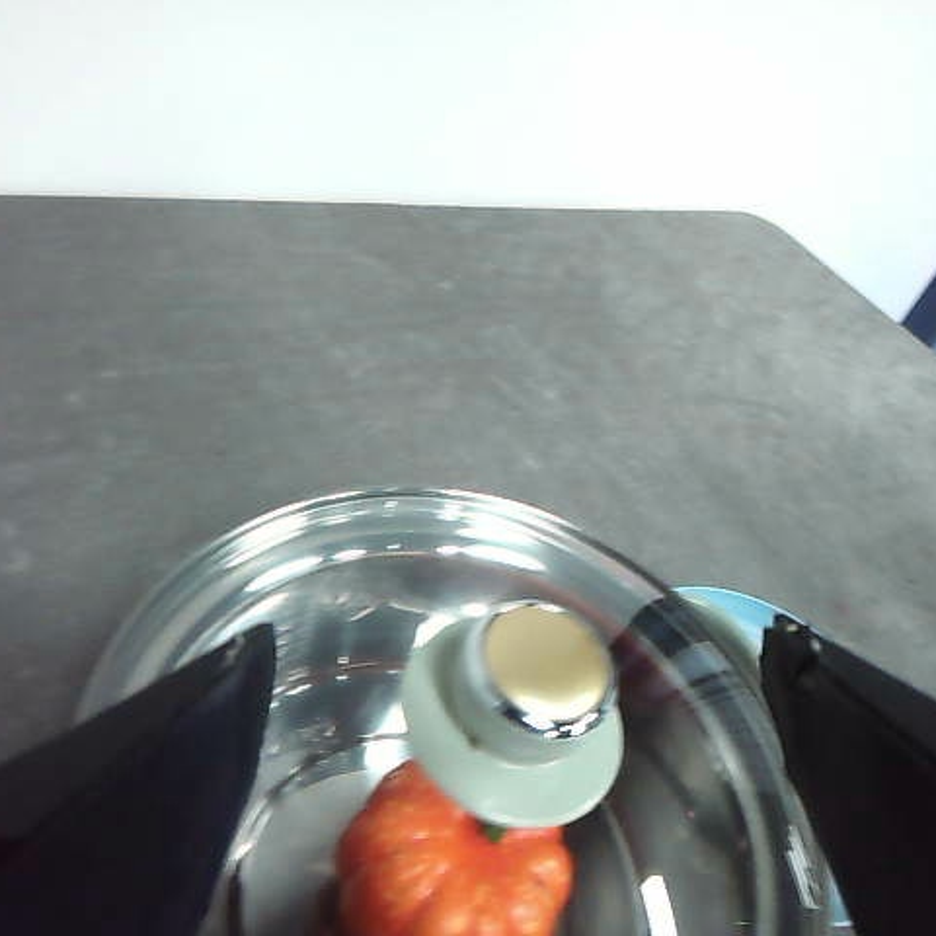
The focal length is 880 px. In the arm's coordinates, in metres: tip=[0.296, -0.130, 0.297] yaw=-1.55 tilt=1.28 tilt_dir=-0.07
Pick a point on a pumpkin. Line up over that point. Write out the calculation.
Pumpkin: at (453, 866)
Where the gripper would land: below the picture
Error right in the picture ≈ 0.028 m
Error up in the picture ≈ 0.054 m
Picture right, in the arm's axes = (cos(yaw), sin(yaw)) = (cos(-1.55), sin(-1.55)) = (0.021, -1.000)
Picture up, in the arm's axes = (-sin(yaw), cos(yaw)) = (1.000, 0.021)
Move = error right × picture right + error up × picture up = 0.028 × (0.021, -1.000) + 0.054 × (1.000, 0.021) = (0.055, -0.027) m
New position = tip + move = (0.296, -0.130) + (0.055, -0.027) = (0.351, -0.157) m
Length of the move = √(0.055² + (-0.027)²) = 0.061 m
Already lined up (within 0.02 m)? 0.061 ≥ 0.02, so no
